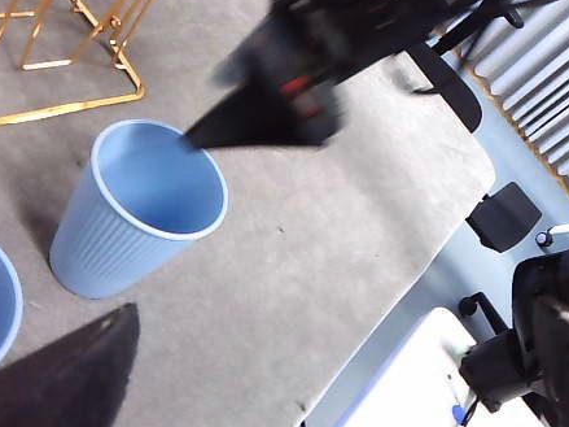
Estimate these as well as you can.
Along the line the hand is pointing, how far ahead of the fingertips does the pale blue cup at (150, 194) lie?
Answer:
25.3cm.
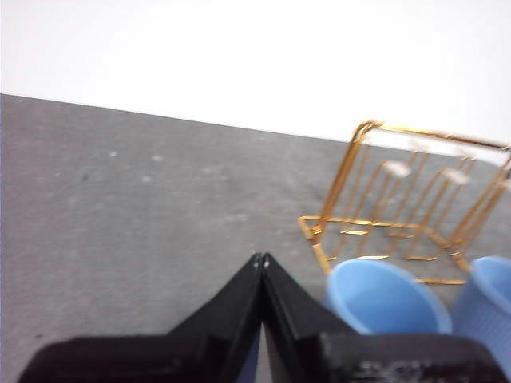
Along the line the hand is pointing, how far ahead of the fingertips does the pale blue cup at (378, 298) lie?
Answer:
13.2cm.
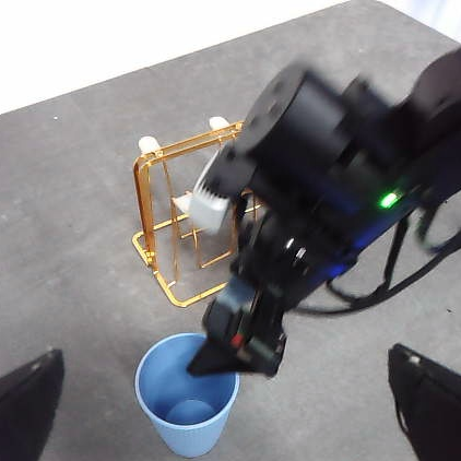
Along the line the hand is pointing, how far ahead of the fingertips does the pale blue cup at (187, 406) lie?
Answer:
29.9cm.
